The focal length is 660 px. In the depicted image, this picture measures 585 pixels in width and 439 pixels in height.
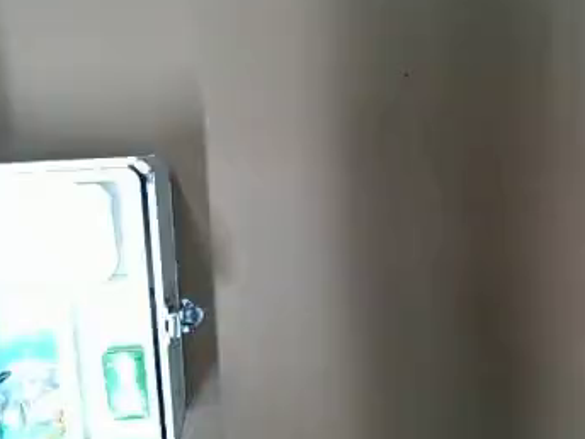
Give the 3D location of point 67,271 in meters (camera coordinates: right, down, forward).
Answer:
(-0.171, 0.040, 0.491)

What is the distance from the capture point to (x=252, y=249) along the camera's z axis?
2.003 ft

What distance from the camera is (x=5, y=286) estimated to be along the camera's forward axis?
0.491 metres

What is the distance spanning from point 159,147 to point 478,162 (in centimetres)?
29.1

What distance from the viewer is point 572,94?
0.615 m

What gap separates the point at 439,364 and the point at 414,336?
0.129 feet

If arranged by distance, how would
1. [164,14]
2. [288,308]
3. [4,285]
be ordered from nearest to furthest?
1. [4,285]
2. [164,14]
3. [288,308]

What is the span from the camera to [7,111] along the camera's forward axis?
579mm

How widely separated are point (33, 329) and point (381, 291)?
311 millimetres

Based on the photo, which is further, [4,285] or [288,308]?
[288,308]

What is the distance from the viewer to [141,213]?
49.0 cm

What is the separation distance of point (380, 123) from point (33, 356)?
1.174ft

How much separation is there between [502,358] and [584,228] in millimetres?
144

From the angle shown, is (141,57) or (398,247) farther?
(398,247)

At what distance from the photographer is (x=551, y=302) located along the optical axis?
0.637m

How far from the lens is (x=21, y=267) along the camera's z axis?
48.6 centimetres

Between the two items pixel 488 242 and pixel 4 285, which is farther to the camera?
pixel 488 242

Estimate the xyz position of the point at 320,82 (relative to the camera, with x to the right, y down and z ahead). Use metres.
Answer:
(0.024, -0.121, 0.597)

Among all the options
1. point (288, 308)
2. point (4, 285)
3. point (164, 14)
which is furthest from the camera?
point (288, 308)

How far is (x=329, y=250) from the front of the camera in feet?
2.020

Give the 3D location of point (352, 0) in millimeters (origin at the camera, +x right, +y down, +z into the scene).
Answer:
(52, -190, 591)

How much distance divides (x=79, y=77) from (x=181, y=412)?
308mm

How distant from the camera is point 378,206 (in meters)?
0.614
